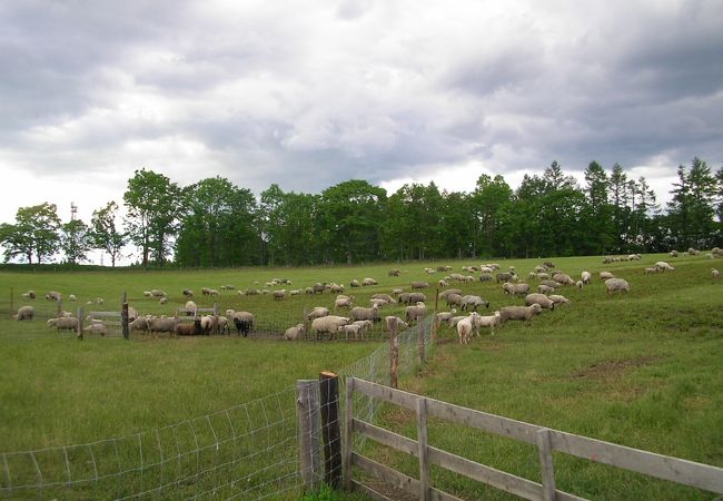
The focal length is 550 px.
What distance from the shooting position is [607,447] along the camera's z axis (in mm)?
4707

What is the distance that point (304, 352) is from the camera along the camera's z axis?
19469mm

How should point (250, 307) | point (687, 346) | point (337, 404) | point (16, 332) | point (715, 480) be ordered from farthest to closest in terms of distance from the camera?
point (250, 307)
point (16, 332)
point (687, 346)
point (337, 404)
point (715, 480)

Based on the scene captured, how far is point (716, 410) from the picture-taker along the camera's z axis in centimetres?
1030

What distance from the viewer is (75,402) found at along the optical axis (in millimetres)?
11734

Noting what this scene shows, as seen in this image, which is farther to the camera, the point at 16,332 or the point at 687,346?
the point at 16,332

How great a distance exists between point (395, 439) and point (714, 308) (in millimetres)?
23081

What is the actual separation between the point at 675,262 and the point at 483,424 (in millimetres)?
53790

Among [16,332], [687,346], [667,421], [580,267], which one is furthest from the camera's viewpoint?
[580,267]

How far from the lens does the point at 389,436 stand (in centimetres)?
693

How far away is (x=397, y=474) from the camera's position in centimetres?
680

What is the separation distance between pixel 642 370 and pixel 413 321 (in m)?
16.5

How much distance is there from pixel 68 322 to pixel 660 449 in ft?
91.2

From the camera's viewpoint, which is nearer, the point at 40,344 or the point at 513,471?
the point at 513,471

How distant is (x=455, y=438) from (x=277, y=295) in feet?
127

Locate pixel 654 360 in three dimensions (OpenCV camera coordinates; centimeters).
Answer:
(886, 331, 1647)

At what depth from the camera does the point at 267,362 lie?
57.0ft

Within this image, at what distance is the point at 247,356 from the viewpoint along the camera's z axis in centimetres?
1870

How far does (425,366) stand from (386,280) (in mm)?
41665

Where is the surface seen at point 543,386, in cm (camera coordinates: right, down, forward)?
(449, 337, 1346)

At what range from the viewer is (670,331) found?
73.2 ft

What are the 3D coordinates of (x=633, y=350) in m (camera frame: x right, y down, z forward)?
(9.24, 3.38, 18.52)
